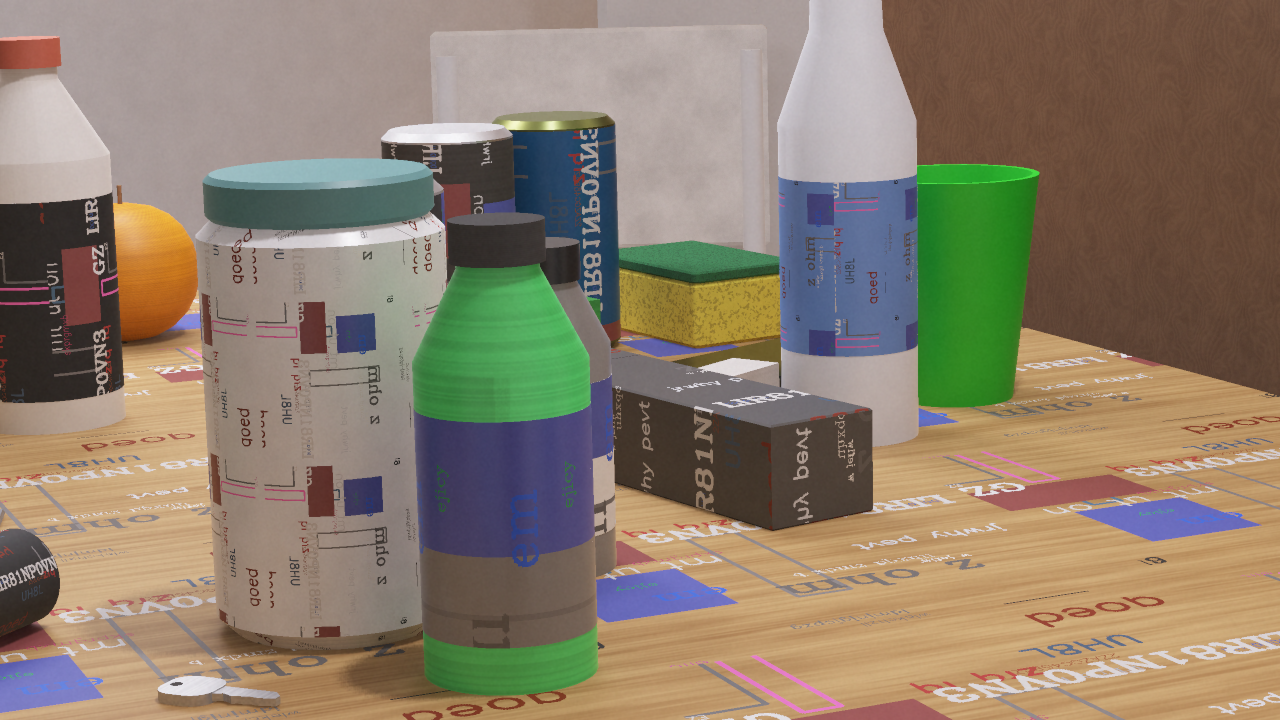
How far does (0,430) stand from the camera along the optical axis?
121.5 cm

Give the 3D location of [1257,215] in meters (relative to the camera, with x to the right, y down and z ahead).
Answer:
(0.321, -0.075, 1.375)

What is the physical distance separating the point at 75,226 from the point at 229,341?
37.9cm

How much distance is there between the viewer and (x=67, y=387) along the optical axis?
1.21 metres

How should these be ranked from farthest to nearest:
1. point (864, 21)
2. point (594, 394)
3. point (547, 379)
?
point (864, 21) → point (594, 394) → point (547, 379)

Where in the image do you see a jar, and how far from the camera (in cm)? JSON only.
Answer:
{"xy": [316, 394], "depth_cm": 84.0}

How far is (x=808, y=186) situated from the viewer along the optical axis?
112.6 centimetres

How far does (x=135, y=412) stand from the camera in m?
1.26

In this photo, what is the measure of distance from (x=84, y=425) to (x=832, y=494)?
15.24 inches

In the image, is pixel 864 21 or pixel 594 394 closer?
pixel 594 394

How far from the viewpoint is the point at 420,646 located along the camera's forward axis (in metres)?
0.86

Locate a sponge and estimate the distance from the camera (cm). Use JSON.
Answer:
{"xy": [699, 293], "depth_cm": 137.9}

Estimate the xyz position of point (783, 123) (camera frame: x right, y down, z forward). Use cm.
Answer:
(6.2, -10.1, 113.5)

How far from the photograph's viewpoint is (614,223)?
54.39 inches

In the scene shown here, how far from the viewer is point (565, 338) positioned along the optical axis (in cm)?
80.5

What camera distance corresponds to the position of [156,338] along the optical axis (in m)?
1.46

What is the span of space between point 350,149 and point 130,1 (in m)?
0.49

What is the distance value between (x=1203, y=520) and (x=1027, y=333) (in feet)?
1.35

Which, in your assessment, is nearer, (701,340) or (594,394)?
(594,394)
